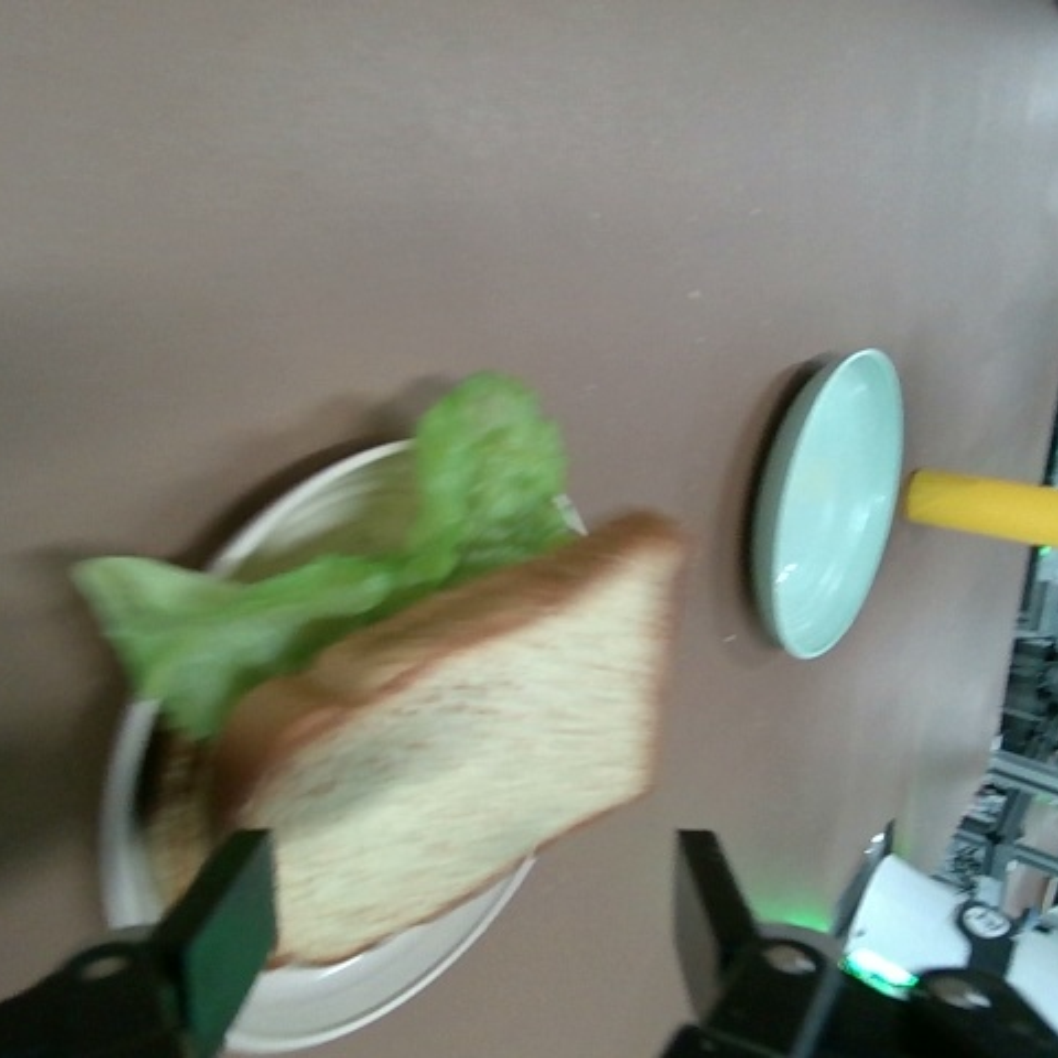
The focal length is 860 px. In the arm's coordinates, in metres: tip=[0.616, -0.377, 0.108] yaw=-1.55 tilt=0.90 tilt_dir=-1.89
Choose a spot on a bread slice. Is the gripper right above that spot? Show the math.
Bread slice: pixel (481, 721)
Where the gripper would land: (288, 749)
Offset right in the image ≈ 0.053 m
Offset up in the image ≈ -0.014 m, ignoring height (the point only appears above the landing spot because of the viewpoint)
Image right, in the arm's axes = (cos(yaw), sin(yaw)) = (cos(-1.55), sin(-1.55)) = (0.021, -1.000)
Image up, in the arm's axes = (-sin(yaw), cos(yaw)) = (1.000, 0.021)
Move = offset right × image right + offset up × image up = 0.053 × (0.021, -1.000) + (-0.014) × (1.000, 0.021) = (-0.013, -0.053) m
Goal = tip + move = (0.616, -0.377) + (-0.013, -0.053) = (0.603, -0.430) m
Distance to move = √((-0.013)² + (-0.053)²) = 0.055 m
Lined up (within 0.02 m)? 0.055 ≥ 0.02, so no
